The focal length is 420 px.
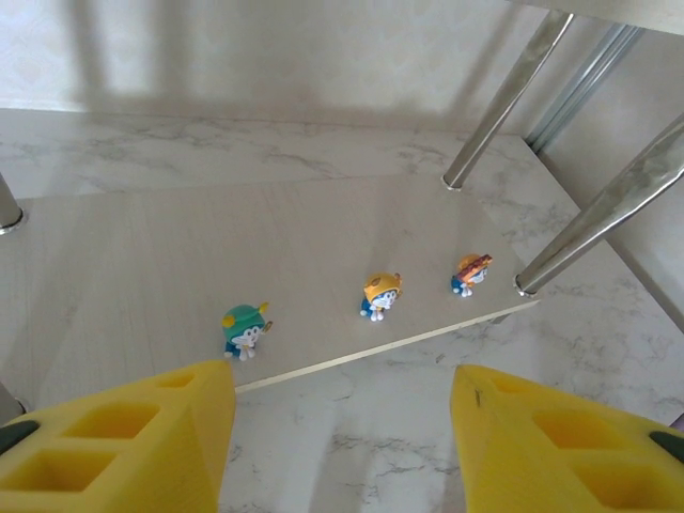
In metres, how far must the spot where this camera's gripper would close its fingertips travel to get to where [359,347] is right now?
0.256

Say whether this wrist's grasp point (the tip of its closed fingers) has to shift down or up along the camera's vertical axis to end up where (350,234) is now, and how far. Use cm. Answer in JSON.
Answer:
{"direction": "up", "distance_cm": 5.0}

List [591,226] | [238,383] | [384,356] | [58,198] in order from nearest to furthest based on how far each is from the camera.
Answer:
[238,383]
[58,198]
[591,226]
[384,356]

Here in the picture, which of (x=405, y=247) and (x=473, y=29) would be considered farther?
(x=473, y=29)

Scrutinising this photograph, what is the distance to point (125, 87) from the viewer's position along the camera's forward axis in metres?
0.497

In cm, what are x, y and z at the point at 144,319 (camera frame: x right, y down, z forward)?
(-14.4, 4.7, 30.6)

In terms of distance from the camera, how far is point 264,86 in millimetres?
557

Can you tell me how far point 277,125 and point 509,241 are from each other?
1.230ft

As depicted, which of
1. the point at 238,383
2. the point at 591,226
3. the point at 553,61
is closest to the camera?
the point at 238,383

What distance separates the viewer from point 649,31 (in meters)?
0.654

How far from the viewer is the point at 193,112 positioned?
55.5 cm

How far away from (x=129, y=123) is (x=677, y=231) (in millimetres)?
808

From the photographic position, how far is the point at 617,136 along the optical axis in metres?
0.713

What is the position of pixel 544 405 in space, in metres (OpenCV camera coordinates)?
(0.035, 0.026, 0.071)

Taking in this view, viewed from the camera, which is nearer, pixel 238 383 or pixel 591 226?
pixel 238 383

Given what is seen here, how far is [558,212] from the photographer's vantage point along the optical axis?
69.5 centimetres

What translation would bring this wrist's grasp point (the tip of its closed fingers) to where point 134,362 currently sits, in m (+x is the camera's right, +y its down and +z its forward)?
(-0.143, 0.045, 0.191)

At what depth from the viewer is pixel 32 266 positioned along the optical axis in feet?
0.998

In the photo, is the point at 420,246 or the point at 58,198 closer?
the point at 58,198

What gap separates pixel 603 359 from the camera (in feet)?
1.695

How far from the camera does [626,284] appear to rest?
0.630 m

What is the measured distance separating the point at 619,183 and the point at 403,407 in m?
0.274

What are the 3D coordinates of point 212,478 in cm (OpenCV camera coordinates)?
(-2.5, 4.4, 8.2)

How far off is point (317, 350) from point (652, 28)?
0.905 feet

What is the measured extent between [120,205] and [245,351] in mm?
173

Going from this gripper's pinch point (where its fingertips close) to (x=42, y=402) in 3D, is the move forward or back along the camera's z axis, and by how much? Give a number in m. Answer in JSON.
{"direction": "forward", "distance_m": 0.160}

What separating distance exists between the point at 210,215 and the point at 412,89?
1.342 ft
